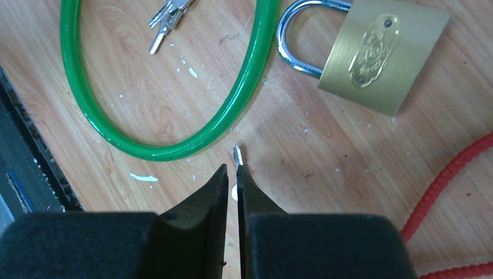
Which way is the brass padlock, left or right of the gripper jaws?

I'd say right.

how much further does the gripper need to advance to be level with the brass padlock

27mm in the pointing direction.

